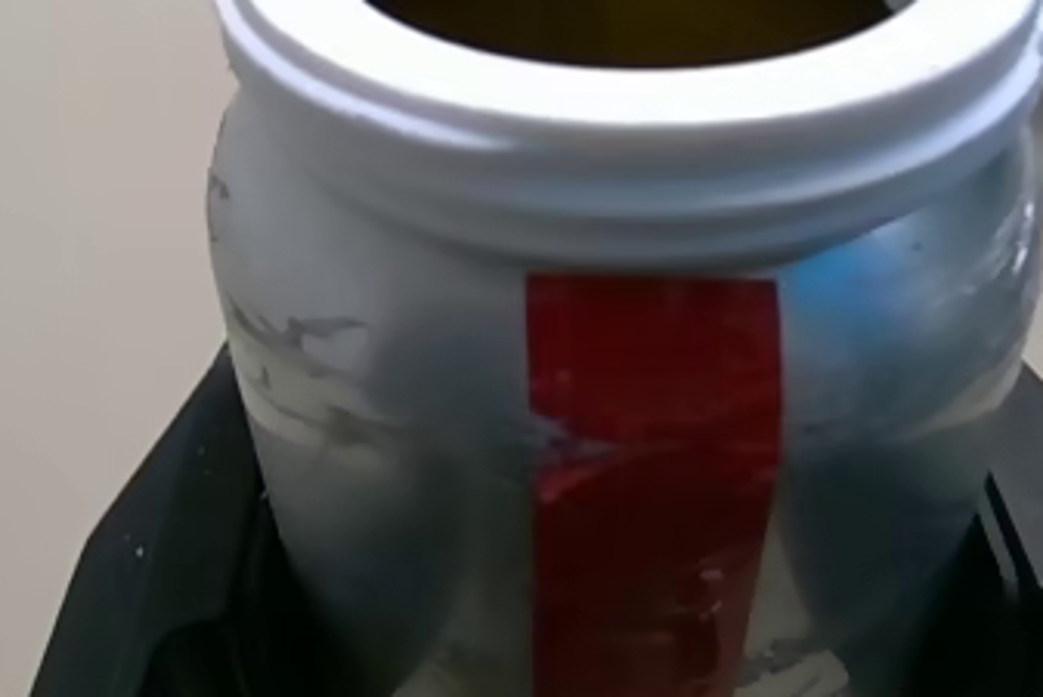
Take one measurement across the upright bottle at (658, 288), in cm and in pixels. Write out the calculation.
Real size ≈ 5.0 cm
Opposite edges: (215, 272), (1031, 303)
Apparent size = √((1031 − 215)² + (303 − 272)²) = 817 px
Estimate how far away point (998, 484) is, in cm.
8.4
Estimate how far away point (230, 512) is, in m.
0.086
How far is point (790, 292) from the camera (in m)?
0.064
